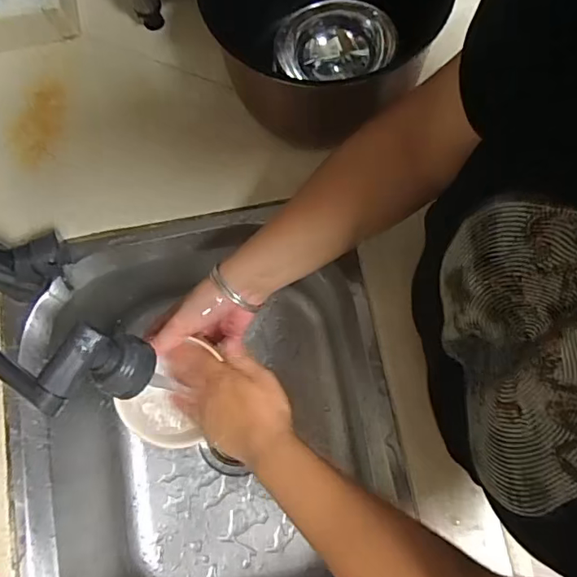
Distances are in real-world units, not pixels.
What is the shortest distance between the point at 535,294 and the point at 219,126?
45.5 cm

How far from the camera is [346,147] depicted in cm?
41.9

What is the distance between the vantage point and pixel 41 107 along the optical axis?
629mm

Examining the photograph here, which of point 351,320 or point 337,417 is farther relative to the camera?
point 337,417

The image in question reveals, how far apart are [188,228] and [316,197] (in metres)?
0.200

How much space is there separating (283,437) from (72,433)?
11.56 inches

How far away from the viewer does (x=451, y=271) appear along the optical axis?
0.988 feet

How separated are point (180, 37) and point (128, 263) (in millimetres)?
292

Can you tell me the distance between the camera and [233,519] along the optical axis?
706 mm

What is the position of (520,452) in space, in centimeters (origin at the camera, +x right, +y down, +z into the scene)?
(11.5, 8.0, 25.1)

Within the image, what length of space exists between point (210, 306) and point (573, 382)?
32.7cm

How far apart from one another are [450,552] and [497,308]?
0.196 metres

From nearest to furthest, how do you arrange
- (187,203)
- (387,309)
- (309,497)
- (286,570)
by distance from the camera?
1. (309,497)
2. (387,309)
3. (187,203)
4. (286,570)

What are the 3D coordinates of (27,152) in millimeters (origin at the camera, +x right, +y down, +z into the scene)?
(-318, -167, 628)

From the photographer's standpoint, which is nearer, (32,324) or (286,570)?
(32,324)

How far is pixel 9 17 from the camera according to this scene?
2.010 ft

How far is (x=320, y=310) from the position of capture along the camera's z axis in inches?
29.60

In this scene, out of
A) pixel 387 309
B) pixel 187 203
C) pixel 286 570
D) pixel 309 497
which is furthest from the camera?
pixel 286 570

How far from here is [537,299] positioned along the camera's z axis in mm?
254

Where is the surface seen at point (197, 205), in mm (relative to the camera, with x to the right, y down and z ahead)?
(-104, -97, 589)

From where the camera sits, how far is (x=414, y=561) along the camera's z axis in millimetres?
352

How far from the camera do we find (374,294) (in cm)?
54.2
